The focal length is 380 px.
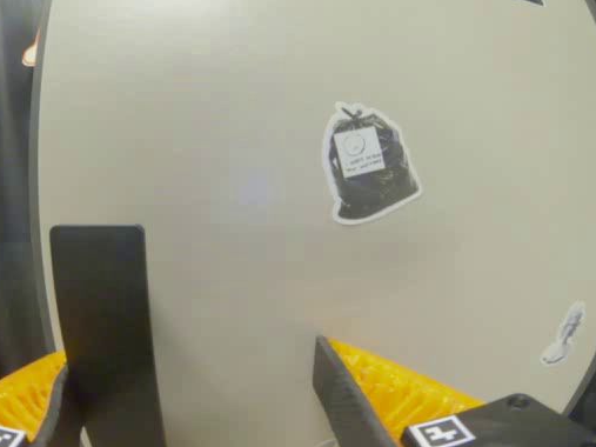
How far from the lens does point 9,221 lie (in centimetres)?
56.4

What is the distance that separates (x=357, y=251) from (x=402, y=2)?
13.2cm

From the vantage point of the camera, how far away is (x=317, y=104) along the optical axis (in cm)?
14.6

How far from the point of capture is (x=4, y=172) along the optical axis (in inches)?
22.04

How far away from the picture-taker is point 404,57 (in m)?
0.152

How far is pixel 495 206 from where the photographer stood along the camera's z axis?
0.544 ft

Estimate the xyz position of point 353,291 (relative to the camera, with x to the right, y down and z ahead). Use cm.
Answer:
(2.3, 3.1, 15.3)

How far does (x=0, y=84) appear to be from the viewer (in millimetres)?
550

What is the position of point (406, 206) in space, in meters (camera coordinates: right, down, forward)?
(0.045, -0.007, 0.157)

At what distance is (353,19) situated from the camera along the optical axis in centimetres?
14.6

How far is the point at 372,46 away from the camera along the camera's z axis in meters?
0.149

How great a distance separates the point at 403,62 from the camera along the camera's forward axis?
15.2 cm

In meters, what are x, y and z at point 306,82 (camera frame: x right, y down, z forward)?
(0.005, -0.064, 0.144)
